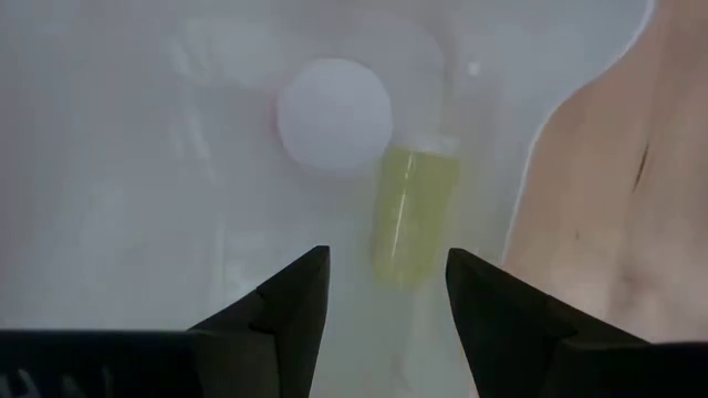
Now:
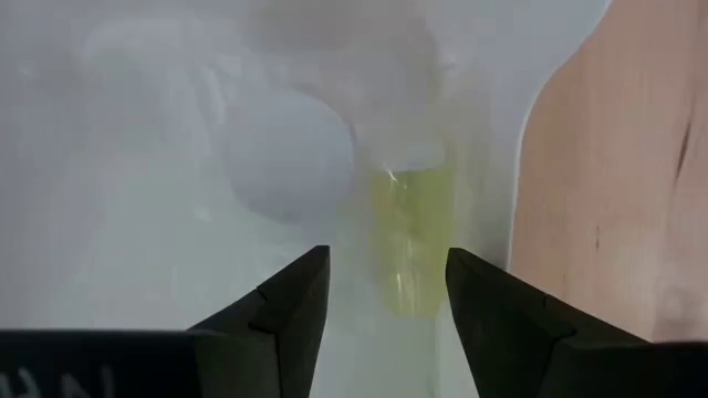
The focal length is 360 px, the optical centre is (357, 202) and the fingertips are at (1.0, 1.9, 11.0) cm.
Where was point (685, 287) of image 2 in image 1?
[634, 278]
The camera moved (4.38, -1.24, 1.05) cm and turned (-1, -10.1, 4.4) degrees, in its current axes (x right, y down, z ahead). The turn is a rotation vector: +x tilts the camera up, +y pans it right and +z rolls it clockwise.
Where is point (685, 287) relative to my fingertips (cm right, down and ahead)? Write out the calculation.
Same point in image 1: (634, 278)
Lens distortion: small
Corrected for the turn = (634, 278) rotated by (1, 10.1, -4.4) degrees = (757, 256)
Shift in x = 757 - 685 = 72 px
Pixels from centre = 757 - 357 = 400 px
Depth = (focal length * move right - pixels from centre * move ahead) / shift = (360 * 4.38 - 400 * 1.05) / 72 = (1576.8 - 420) / 72 = 1156.8 / 72 = 16.1 cm
Right of the camera ≈ 14.9 cm
Down from the camera ≈ 3.9 cm
From the fingertips = (right, down, depth) - fingertips = (14.9, 3.9, 16.1) - (1.0, 1.9, 11.0) = (13.9, 2.0, 5.1) cm
Between the fingers? no
